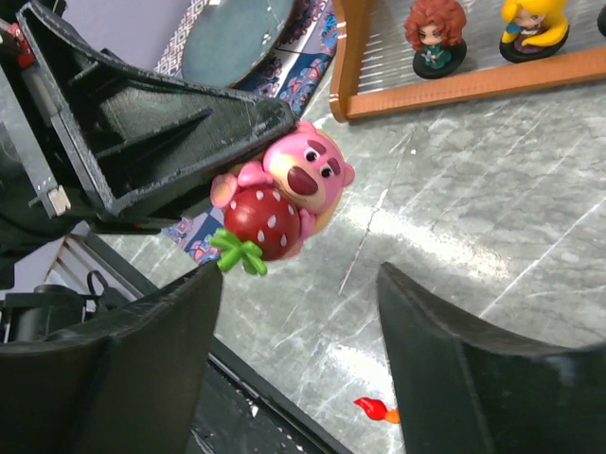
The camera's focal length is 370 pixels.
Operator: distance gripper fingertips→the yellow-haired figurine located at (535, 33)?
Robot: 10.4 inches
Operator: am I lined up on the brown-haired figurine located at (434, 26) to within 2 inches
(Y/N)
Robot: N
Operator: fingertips to the brown-haired figurine located at (434, 26), forward component along the approach axis only?
Robot: 8.9 inches
